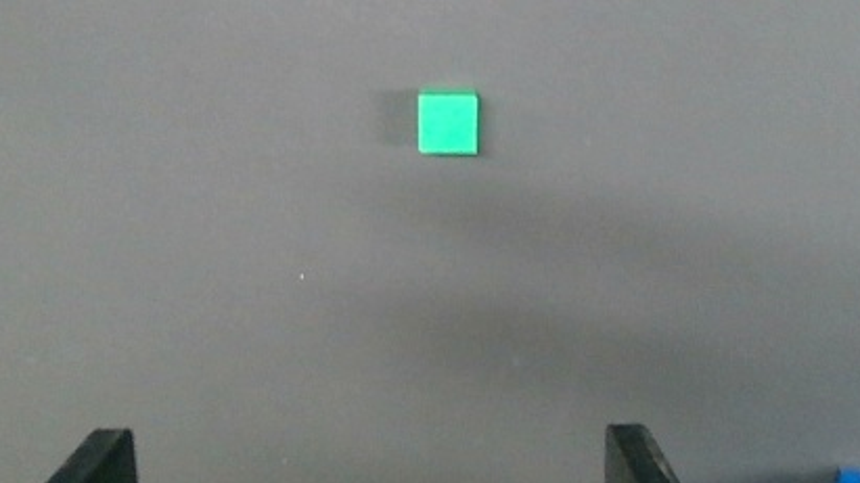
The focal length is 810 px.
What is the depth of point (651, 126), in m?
0.52
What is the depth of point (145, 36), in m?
0.52
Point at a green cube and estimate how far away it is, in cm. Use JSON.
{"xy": [448, 113], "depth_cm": 50.9}
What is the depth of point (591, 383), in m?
0.56
